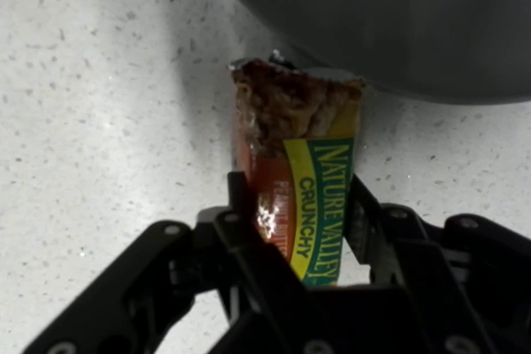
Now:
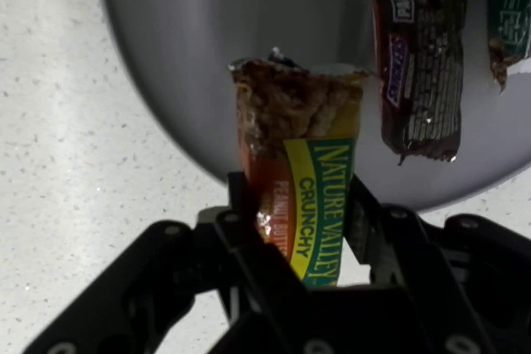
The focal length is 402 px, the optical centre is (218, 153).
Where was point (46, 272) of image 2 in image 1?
[102, 231]
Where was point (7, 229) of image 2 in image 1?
[47, 174]
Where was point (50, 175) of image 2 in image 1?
[87, 89]
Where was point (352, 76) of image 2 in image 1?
moved
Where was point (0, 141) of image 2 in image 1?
[18, 45]
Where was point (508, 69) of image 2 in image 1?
out of view
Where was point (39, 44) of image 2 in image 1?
out of view
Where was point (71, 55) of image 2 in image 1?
out of view
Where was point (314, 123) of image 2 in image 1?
moved
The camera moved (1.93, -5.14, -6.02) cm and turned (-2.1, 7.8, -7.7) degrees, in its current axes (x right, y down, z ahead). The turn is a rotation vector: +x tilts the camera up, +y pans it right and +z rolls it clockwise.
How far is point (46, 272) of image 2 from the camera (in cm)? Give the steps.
Same point in image 1: (102, 231)
Lens distortion: small
Without the rotation = (102, 231) rotated by (2.1, -7.8, 7.7) degrees = (32, 199)
Disparity in y = 199 - 272 = -73 px
Pixels from centre = 199 - 153 = 46 px
Depth = (focal length × move down - pixels from centre × move ahead) / disparity = (402 × (-5.14) - 46 × (-6.02)) / (-73) = (-2066.28 - (-276.92)) / (-73) = -1789.36 / (-73) = 24.5 cm
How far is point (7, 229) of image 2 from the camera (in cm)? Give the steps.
Same point in image 1: (47, 174)
Lens distortion: small
Without the rotation = (47, 174) rotated by (2.1, -7.8, 7.7) degrees = (-22, 132)
Disparity in y = 132 - 229 = -97 px
Pixels from centre = 132 - 153 = -21 px
Depth = (focal length × move down - pixels from centre × move ahead) / disparity = (402 × (-5.14) - (-21) × (-6.02)) / (-97) = (-2066.28 - 126.42) / (-97) = -2192.7 / (-97) = 22.6 cm
